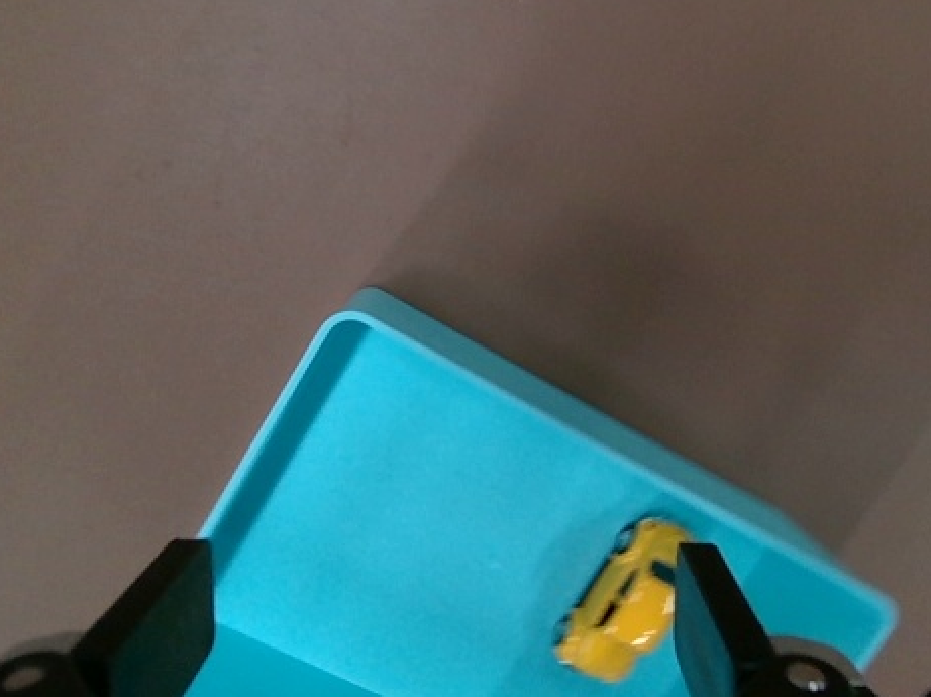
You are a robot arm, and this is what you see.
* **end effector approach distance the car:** 25 centimetres
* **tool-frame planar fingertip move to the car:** 8 centimetres right; 16 centimetres down
